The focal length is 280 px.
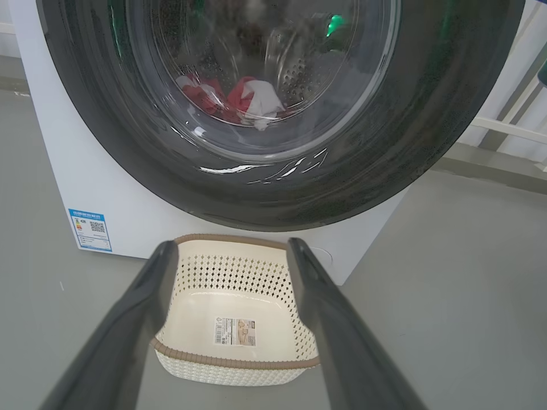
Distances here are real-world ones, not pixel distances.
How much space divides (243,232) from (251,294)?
154mm

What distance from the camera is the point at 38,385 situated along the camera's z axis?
0.372 meters

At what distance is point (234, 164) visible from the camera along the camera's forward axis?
1.383 ft

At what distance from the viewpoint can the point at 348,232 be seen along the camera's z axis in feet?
1.797

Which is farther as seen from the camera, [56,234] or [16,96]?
[16,96]

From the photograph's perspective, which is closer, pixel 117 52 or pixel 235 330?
pixel 117 52

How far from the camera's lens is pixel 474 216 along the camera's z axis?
1142 millimetres

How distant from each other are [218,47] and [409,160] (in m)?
0.336

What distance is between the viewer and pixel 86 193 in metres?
0.465

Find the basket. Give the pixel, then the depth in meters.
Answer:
[231,360], 0.345 meters

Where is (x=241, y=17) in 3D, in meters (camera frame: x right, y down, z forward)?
(-0.049, -0.282, 0.421)

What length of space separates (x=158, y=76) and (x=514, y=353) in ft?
3.085

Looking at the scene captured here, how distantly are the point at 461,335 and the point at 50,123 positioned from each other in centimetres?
93.3

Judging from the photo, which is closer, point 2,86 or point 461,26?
point 461,26

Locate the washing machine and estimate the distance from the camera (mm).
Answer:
(64, 170), 434 mm

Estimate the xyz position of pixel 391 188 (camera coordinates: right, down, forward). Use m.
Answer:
(0.170, -0.023, 0.423)

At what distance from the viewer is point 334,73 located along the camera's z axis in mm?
418

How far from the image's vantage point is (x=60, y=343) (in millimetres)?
428

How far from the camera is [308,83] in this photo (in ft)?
1.478

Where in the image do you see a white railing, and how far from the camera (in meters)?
(531, 131), 1.474 meters
